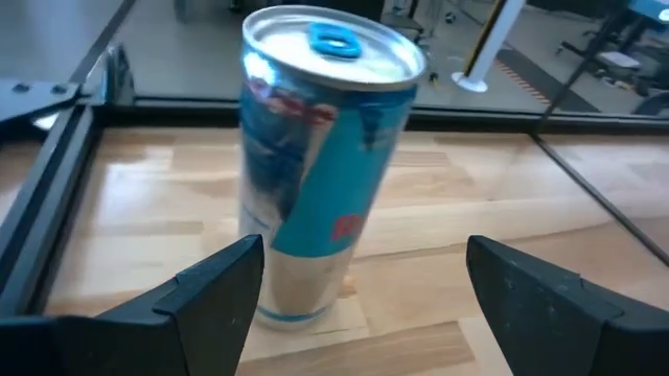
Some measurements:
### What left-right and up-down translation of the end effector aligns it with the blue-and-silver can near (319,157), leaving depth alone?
2 centimeters to the left and 3 centimeters up

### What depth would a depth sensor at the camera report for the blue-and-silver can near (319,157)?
About 10 centimeters

